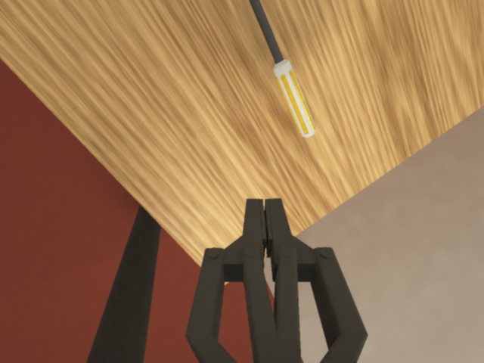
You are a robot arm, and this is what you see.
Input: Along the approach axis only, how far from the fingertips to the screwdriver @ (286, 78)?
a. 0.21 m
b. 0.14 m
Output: b
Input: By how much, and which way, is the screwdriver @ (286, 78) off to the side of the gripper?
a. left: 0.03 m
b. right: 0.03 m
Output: b
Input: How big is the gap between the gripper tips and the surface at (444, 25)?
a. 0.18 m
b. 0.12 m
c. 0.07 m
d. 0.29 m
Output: d
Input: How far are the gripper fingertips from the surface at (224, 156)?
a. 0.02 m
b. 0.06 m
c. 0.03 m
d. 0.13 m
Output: d
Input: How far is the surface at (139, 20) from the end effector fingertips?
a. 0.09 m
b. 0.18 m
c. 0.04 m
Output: b
